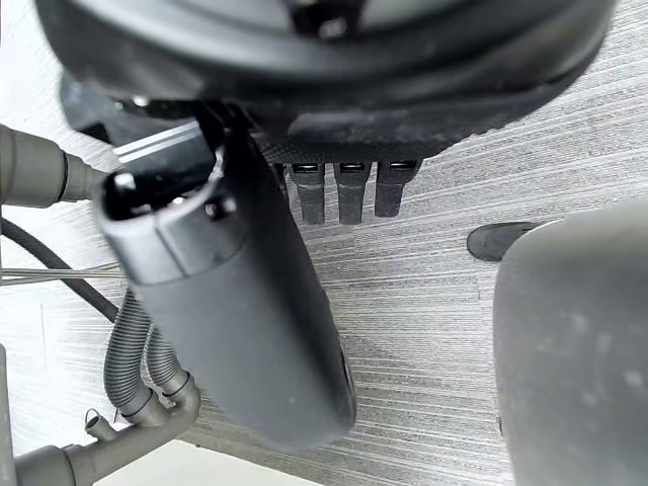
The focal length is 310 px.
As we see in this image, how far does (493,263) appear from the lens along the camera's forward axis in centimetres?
54.0

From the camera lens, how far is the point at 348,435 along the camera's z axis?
68.1cm

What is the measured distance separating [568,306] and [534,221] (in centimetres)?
47.2

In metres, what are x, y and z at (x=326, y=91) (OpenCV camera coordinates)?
(0.000, -0.024, 0.048)

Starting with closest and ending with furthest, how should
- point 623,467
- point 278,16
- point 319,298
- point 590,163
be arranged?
1. point 278,16
2. point 319,298
3. point 623,467
4. point 590,163

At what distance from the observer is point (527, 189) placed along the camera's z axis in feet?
1.683

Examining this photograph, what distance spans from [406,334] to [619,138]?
475 mm

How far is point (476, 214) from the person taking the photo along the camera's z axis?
0.551 m

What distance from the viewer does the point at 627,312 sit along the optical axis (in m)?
0.099

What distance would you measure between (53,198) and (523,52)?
490 millimetres

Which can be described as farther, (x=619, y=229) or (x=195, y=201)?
(x=619, y=229)

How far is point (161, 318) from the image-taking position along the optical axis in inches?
2.01

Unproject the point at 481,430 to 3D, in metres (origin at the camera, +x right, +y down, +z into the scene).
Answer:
(0.279, 0.334, 0.555)

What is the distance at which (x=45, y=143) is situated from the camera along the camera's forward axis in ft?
1.162

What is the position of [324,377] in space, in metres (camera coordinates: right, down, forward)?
(-0.001, 0.027, 0.065)

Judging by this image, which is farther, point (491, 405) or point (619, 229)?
point (491, 405)

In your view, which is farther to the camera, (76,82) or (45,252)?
(45,252)

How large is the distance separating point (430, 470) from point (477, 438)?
0.119 meters

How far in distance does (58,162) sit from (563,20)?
482 mm

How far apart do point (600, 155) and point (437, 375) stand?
1.508 ft

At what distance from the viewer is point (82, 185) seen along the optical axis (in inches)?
15.40

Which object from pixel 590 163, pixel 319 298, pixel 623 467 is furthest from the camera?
pixel 590 163

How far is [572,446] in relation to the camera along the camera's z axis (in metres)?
0.108
